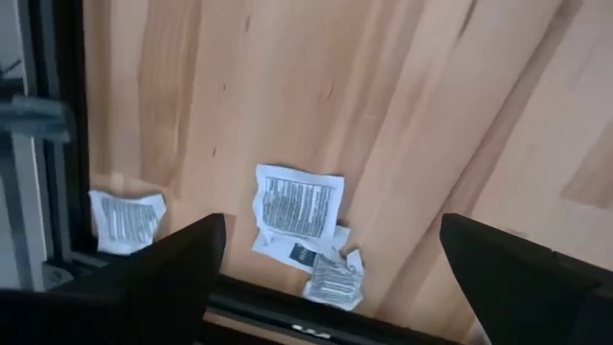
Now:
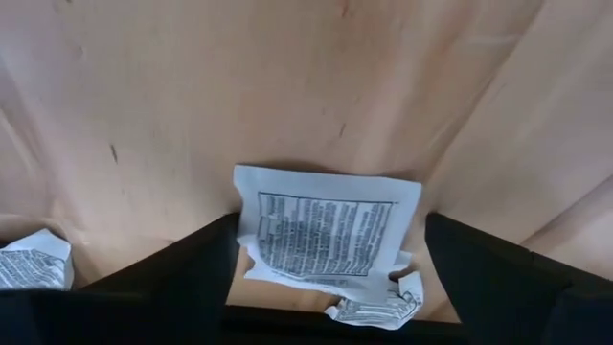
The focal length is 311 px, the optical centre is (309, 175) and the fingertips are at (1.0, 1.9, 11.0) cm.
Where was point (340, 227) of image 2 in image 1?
[305, 200]
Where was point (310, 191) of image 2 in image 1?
[291, 178]
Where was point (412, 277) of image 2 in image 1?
[355, 255]
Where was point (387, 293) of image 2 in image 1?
[337, 263]
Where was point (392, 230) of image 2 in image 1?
[332, 205]
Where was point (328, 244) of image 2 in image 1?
[298, 211]
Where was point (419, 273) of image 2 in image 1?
[359, 253]
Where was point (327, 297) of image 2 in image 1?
[304, 276]
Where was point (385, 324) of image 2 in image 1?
[342, 302]
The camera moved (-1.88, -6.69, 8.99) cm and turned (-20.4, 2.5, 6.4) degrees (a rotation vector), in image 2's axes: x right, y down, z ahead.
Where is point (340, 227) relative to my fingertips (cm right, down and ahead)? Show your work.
Match in image 1: (305, 200)
Lens distortion: small
Corrected for the turn = (305, 200) rotated by (20.4, -2.5, -6.4) degrees = (287, 88)
Parallax in y = 88 - 227 = -139 px
Pixels from centre = 88 - 175 = -87 px
Depth = (focal length * move down - pixels from centre * move ahead) / parallax = (311 * (-6.69) - (-87) * 8.99) / (-139) = (-2080.59 - (-782.13)) / (-139) = -1298.46 / (-139) = 9.3 cm
Right of the camera = (x - centre x) * depth / focal length = (340 - 309) * 9.3 / 311 = 0.9 cm
Down from the camera = (y - centre y) * depth / focal length = (227 - 175) * 9.3 / 311 = 1.6 cm
From the fingertips = (right, down, depth) - fingertips = (0.9, 1.6, 9.3) - (1.0, 1.9, 11.0) = (-0.1, -0.3, -1.7) cm
Would the fingertips close on that exact spot? yes
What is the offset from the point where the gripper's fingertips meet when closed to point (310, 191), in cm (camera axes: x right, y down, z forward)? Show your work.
Match in image 1: (291, 178)
Lens distortion: small
Corrected for the turn = (291, 178) rotated by (20.4, -2.5, -6.4) degrees = (270, 66)
Parallax in y = 66 - 191 = -125 px
Pixels from centre = 66 - 175 = -109 px
Depth = (focal length * move down - pixels from centre * move ahead) / parallax = (311 * (-6.69) - (-109) * 8.99) / (-125) = (-2080.59 - (-979.91)) / (-125) = -1100.68 / (-125) = 8.8 cm
Right of the camera = (x - centre x) * depth / focal length = (310 - 309) * 8.8 / 311 = 0.0 cm
Down from the camera = (y - centre y) * depth / focal length = (191 - 175) * 8.8 / 311 = 0.5 cm
From the fingertips = (right, down, depth) - fingertips = (0.0, 0.5, 8.8) - (1.0, 1.9, 11.0) = (-1.0, -1.4, -2.2) cm
Would the fingertips close on that exact spot? no
